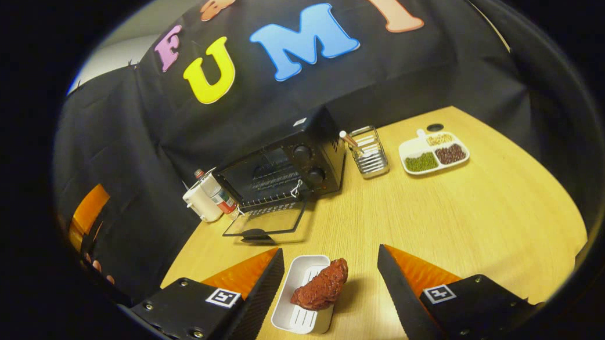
distance camera to pixel column 201, row 88: 28.8 in
distant one of pixel column 226, row 98, pixel column 393, row 152: pixel column 226, row 98
extra camera distance pixel column 382, row 94 compared to pixel column 218, row 271: 6.1 in
